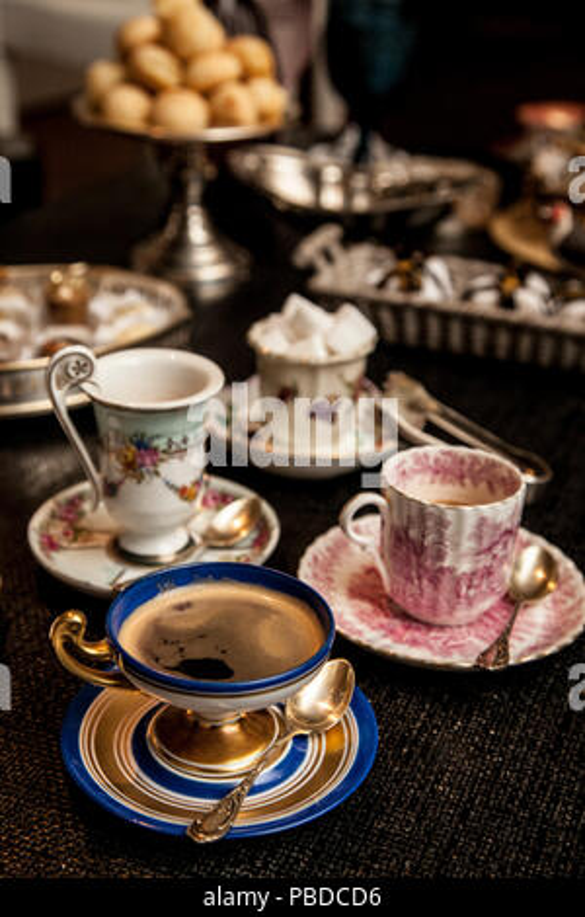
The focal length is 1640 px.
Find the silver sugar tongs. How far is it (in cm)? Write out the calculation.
Pixel: (457, 428)
Edge pixels: (385, 389), (548, 478)
Span in the image = sqrt((548 - 385)^2 + (478 - 389)^2) = 186 px
Real span: about 10.0 cm
Distance from the camera = focal length * real span / span in the image = 1640 * 10.0 / 186 = 88.2 cm
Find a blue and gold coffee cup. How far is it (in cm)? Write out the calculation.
Pixel: (227, 635)
Edge pixels: (61, 662), (330, 650)
Span in the image = sqrt((330 - 61)^2 + (662 - 650)^2) = 269 px
Real span: about 10.3 cm
Distance from the camera = focal length * real span / span in the image = 1640 * 10.3 / 269 = 62.8 cm
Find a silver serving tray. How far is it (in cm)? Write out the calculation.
Pixel: (359, 182)
Edge pixels: (233, 170), (498, 188)
Span in the image = sqrt((498 - 233)^2 + (188 - 170)^2) = 266 px
Real span: about 19.9 cm
Distance from the camera = focal length * real span / span in the image = 1640 * 19.9 / 266 = 122.7 cm
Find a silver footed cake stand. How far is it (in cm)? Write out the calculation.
Pixel: (186, 207)
Edge pixels: (160, 129), (213, 297)
Span in the image = sqrt((213 - 160)^2 + (297 - 129)^2) = 176 px
Real span: about 12.2 cm
Distance from the camera = focal length * real span / span in the image = 1640 * 12.2 / 176 = 113.7 cm
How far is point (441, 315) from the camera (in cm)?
95.0
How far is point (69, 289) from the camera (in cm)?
99.1
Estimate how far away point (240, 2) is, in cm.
133.0
